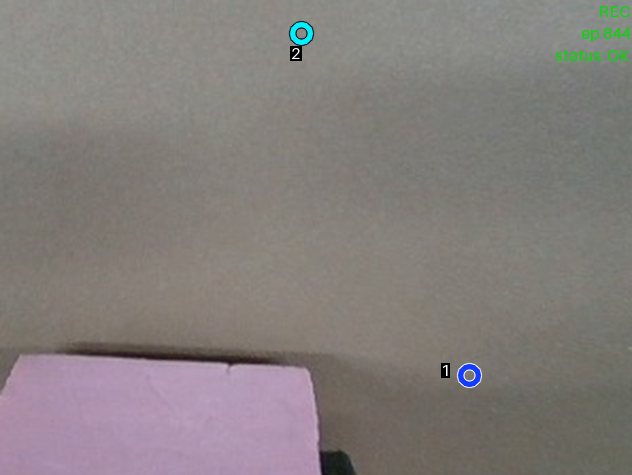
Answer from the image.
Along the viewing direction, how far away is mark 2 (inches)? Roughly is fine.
About 7 inches.
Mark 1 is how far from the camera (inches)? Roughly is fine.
Close to 8 inches.
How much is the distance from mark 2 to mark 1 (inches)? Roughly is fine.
About 3 inches apart.
